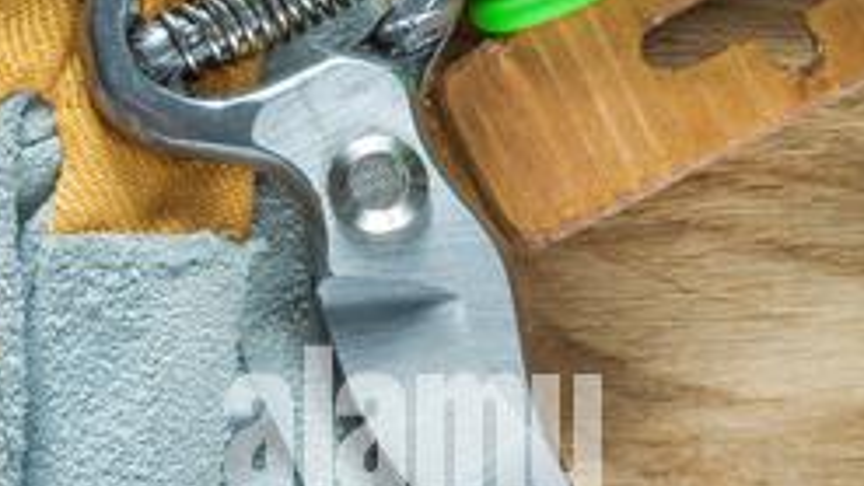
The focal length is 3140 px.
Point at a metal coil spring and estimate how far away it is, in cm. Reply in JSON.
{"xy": [274, 1], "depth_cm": 42.5}
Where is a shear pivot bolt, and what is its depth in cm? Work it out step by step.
Position in the image: (379, 187)
Endpoints: (355, 141), (407, 236)
Size in the image = sqrt((407 - 355)**2 + (236 - 141)**2) = 108 px
True size ~ 1.5 cm
Depth = focal length * true size / size in the image = 3140 * 1.5 / 108 = 43.6 cm
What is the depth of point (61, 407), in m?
0.424
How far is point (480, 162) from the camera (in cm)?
45.7
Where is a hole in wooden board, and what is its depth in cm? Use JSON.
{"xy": [771, 5], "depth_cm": 47.3}
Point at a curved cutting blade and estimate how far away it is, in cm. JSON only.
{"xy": [438, 351], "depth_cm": 42.6}
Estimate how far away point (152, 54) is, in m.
0.424
